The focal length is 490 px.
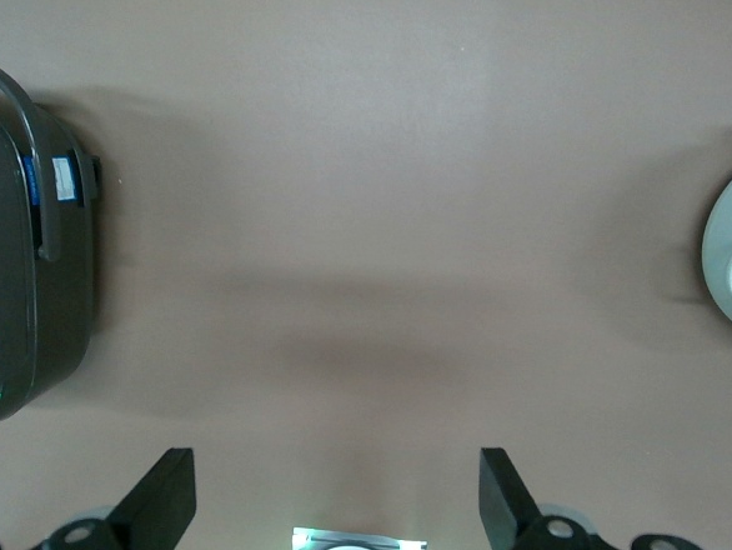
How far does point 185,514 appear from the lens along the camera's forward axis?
143 mm

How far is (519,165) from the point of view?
57.4 cm

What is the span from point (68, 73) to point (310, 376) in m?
0.474

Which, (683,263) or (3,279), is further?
(683,263)

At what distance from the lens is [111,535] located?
10.4 cm

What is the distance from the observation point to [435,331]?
24.53 inches

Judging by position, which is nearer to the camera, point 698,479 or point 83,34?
point 83,34

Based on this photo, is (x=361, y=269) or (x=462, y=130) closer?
(x=462, y=130)

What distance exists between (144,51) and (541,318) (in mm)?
579

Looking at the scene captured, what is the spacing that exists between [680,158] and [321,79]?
431mm

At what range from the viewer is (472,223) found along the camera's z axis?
59.1 cm

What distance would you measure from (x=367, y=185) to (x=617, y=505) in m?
0.558

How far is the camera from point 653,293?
600 millimetres

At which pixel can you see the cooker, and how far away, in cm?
(21, 258), 46.1 cm

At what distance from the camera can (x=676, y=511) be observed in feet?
2.179

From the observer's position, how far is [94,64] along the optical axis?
569mm

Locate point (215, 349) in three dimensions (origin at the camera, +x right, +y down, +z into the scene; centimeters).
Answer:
(-19.9, 9.8, 64.1)

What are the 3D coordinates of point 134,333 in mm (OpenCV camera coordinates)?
(-308, 77, 641)
